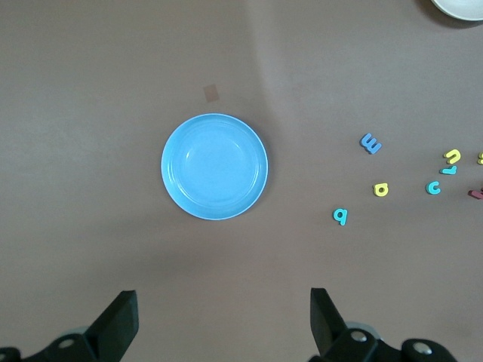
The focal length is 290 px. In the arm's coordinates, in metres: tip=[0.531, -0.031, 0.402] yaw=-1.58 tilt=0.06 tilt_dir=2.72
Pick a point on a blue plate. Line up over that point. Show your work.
Blue plate: at (213, 160)
Where the gripper would land: (243, 186)
Error right in the picture ≈ -0.055 m
Error up in the picture ≈ 0.052 m
Picture right, in the arm's axes = (cos(yaw), sin(yaw)) = (cos(-1.58), sin(-1.58)) = (-0.009, -1.000)
Picture up, in the arm's axes = (-sin(yaw), cos(yaw)) = (1.000, -0.009)
Move = error right · picture right + error up · picture up = -0.055 · (-0.009, -1.000) + 0.052 · (1.000, -0.009) = (0.052, 0.055) m
Goal = tip + move = (0.531, -0.031) + (0.052, 0.055) = (0.583, 0.024) m
Length of the move = √(0.052² + 0.055²) = 0.076 m
Lined up before moving (within 0.02 m)? 0.076 ≥ 0.02, so no
